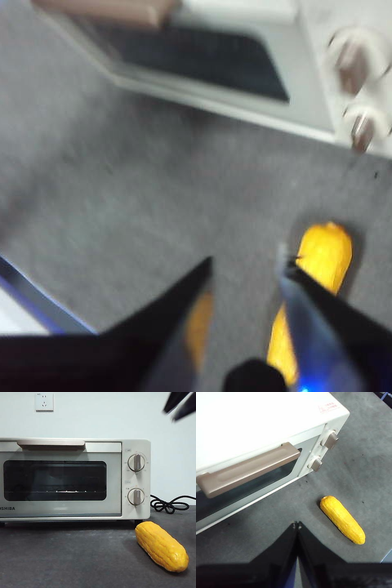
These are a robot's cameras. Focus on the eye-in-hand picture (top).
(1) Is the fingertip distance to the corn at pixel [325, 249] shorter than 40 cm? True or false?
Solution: True.
